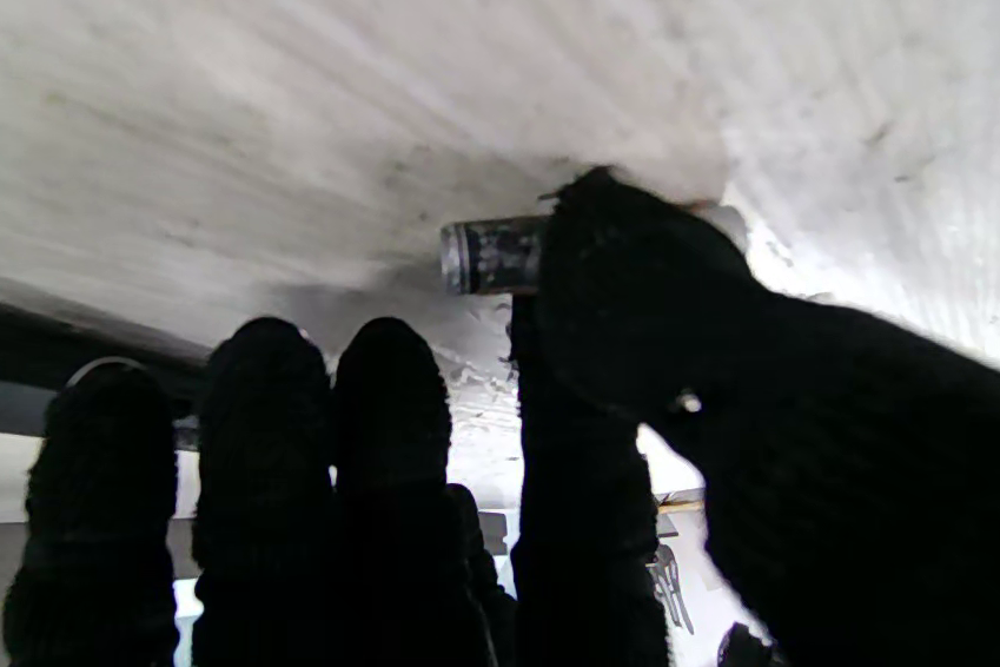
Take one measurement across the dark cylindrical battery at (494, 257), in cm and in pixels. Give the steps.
True size ~ 1.0 cm
Opposite edges: (493, 219), (495, 295)
Size in pixels = sqrt((495 - 493)**2 + (295 - 219)**2) = 76 px
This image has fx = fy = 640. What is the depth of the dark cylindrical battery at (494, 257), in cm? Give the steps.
Depth = focal length * true size / size in pixels = 640 * 1.0 / 76 = 8.4 cm
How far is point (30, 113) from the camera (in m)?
0.062
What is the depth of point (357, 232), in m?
0.091
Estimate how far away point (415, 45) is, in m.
0.059
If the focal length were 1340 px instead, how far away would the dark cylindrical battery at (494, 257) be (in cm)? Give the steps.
Depth = focal length * true size / size in pixels = 1340 * 1.0 / 76 = 17.6 cm
